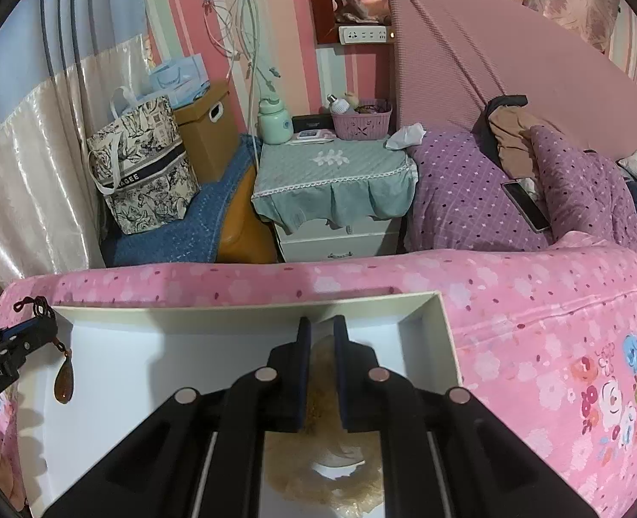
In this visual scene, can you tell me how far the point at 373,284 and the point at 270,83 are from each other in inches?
33.65

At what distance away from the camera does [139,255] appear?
579 mm

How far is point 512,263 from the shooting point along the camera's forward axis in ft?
0.50

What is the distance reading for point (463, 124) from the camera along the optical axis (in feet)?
2.24

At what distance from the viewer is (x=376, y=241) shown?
868 mm

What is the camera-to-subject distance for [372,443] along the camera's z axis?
2.96 inches

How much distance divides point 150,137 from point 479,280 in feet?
2.13

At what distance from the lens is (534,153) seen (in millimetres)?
522

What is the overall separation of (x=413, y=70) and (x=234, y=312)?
2.575 ft

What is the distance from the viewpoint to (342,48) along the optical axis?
2.097 feet

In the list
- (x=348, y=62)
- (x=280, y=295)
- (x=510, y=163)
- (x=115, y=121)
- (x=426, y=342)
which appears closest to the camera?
(x=426, y=342)

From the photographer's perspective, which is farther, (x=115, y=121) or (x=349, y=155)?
(x=349, y=155)

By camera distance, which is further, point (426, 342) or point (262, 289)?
point (262, 289)

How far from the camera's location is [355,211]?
0.75 meters

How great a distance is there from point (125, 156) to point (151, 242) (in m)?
0.24

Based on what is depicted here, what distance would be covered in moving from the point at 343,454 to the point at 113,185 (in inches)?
26.20

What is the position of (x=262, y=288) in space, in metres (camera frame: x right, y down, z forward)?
(-0.034, 0.018, 0.156)

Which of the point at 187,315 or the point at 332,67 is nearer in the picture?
the point at 187,315

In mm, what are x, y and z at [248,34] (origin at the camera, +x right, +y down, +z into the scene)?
(-222, -703, 582)

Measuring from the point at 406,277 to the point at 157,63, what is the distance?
104.2cm

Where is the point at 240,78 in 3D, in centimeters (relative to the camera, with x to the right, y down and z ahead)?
(-26.5, -61.0, 71.2)

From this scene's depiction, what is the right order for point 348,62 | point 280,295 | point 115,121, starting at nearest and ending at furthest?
point 280,295 → point 115,121 → point 348,62

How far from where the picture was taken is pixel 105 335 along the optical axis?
0.15 metres
